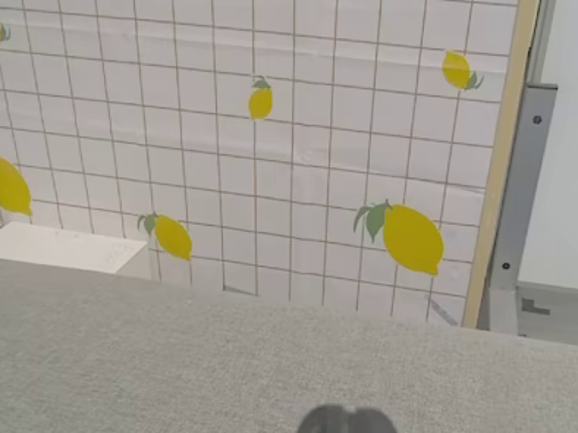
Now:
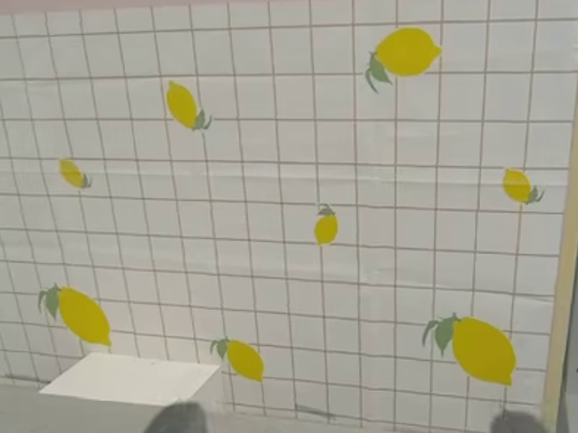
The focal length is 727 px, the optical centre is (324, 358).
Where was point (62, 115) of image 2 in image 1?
out of view
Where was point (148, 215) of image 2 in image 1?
[73, 75]
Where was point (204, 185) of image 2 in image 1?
[134, 47]
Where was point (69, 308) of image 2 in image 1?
out of view
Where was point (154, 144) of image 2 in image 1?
out of view
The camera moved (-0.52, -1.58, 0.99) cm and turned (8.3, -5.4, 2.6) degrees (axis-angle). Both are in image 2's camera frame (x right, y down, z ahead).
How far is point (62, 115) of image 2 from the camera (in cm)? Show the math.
Match in image 1: out of view, so can't triangulate
Depth by eye ≈ 92.4 cm
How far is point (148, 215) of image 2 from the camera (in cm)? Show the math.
Match in image 1: (73, 75)
Lens distortion: small
Corrected for the turn = (73, 75) rotated by (-8.3, 5.4, -2.6) degrees = (147, 206)
Disparity in y = 206 − 215 = -9 px, too small to triangulate
Depth by eye ≈ 95.1 cm
